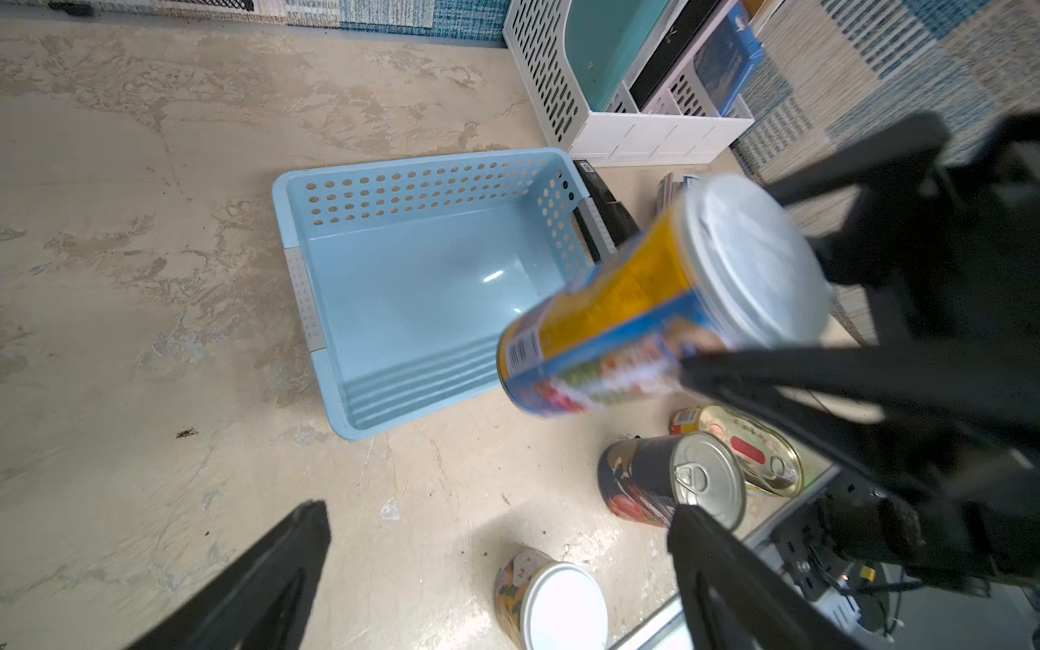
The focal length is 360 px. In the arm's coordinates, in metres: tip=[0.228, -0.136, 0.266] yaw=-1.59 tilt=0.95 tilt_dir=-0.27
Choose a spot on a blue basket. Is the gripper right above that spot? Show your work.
Blue basket: pixel (428, 247)
Spot straight below the gripper: (411, 507)
Offset right in the image ≈ -0.009 m (measured in the arm's xy plane; from this camera angle, the point appears right of the landing spot)
Offset up in the image ≈ 0.239 m
Image right, in the arm's axes = (cos(yaw), sin(yaw)) = (cos(-1.59), sin(-1.59)) = (-0.019, -1.000)
Image up, in the arm's axes = (-sin(yaw), cos(yaw)) = (1.000, -0.019)
Move = offset right × image right + offset up × image up = -0.009 × (-0.019, -1.000) + 0.239 × (1.000, -0.019) = (0.239, 0.004) m
Goal = tip + move = (0.228, -0.136) + (0.239, 0.004) = (0.467, -0.132) m
Distance to move = √(0.239² + 0.004²) = 0.239 m
Lined up (within 0.02 m)? 0.239 ≥ 0.02, so no
